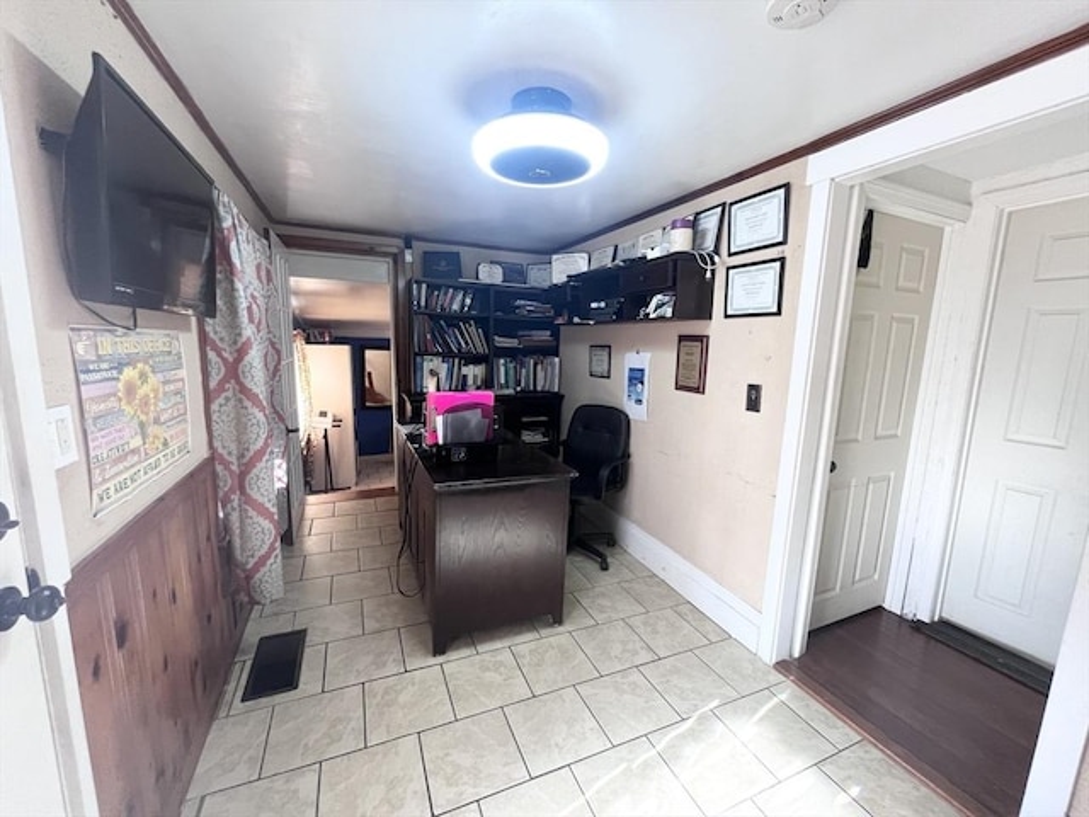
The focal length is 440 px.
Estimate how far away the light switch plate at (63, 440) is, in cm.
87.8
